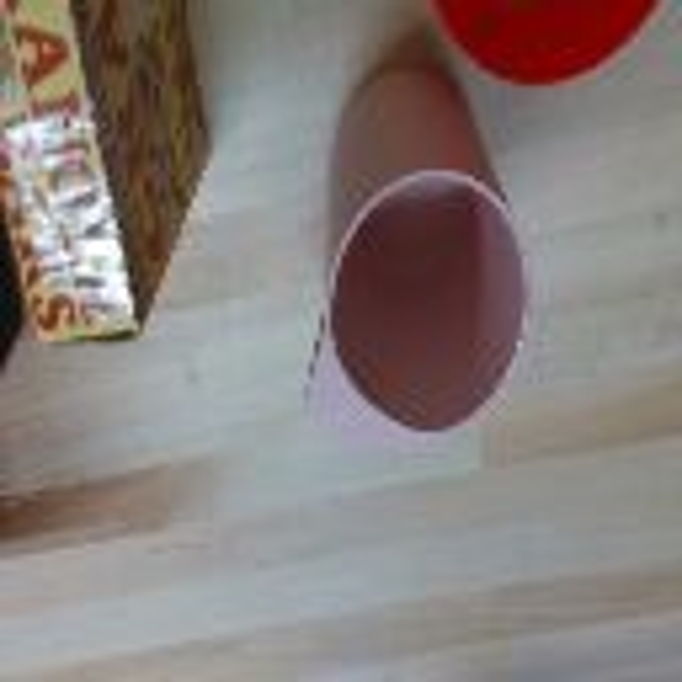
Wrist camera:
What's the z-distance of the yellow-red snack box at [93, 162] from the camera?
191 millimeters

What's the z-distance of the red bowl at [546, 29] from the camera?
285 millimeters

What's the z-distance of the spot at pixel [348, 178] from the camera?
263 millimeters

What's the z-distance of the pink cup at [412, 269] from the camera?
352 millimeters

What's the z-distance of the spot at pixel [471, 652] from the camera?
448 millimeters

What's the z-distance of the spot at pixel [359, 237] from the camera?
349 millimeters

